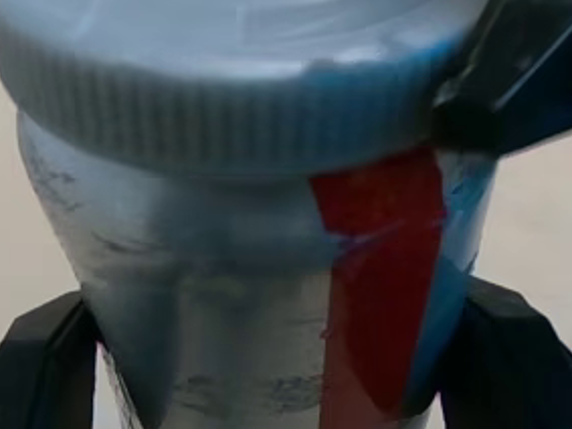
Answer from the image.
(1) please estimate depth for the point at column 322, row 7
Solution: The camera is 7.5 centimetres from the point at column 322, row 7.
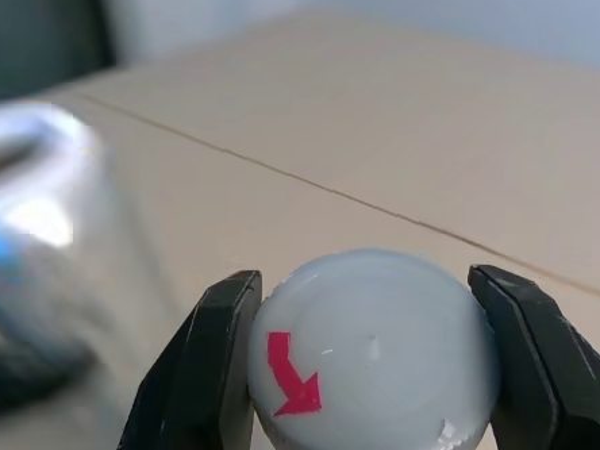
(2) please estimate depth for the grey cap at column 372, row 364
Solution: The camera is 9.5 centimetres from the grey cap at column 372, row 364.
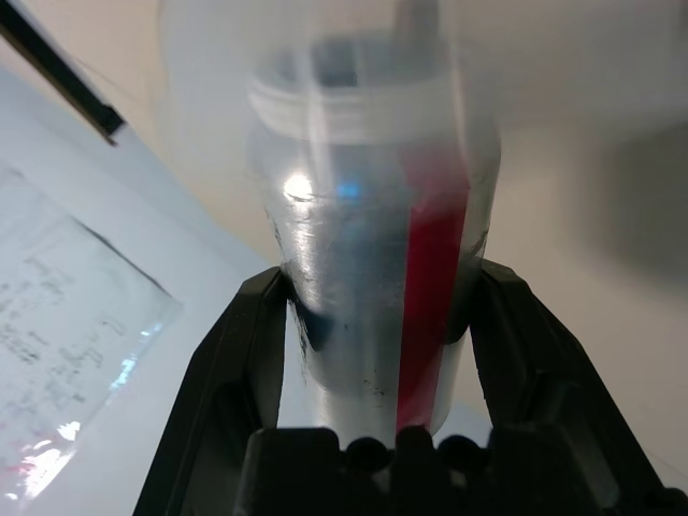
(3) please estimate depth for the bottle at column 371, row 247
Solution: The camera is 8.3 centimetres from the bottle at column 371, row 247.
